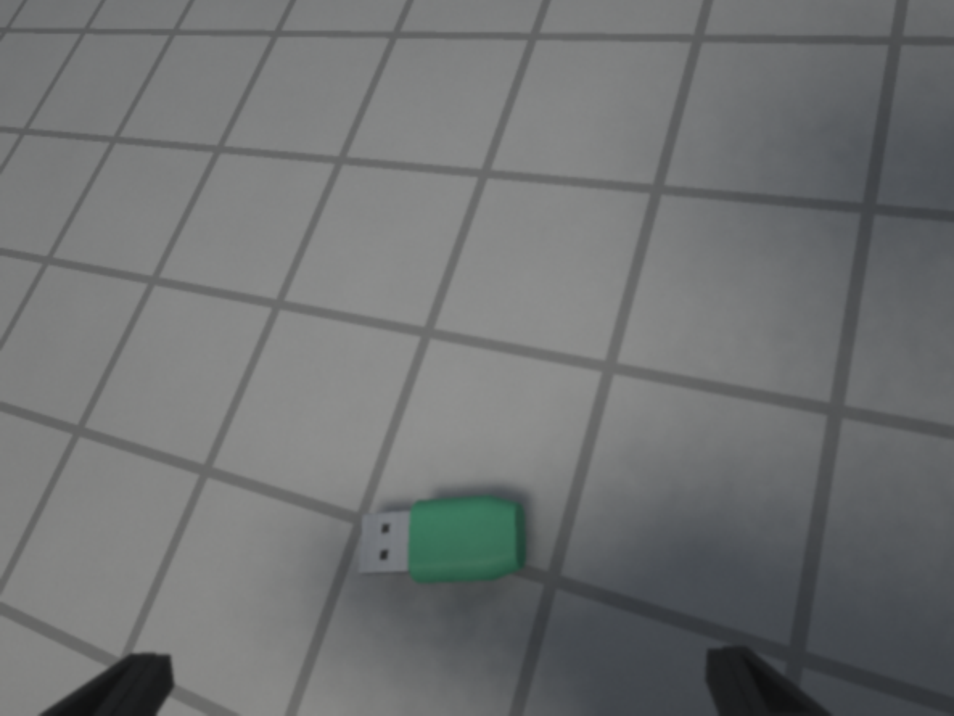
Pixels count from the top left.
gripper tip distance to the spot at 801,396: 3 inches
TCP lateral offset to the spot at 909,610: right 3 inches
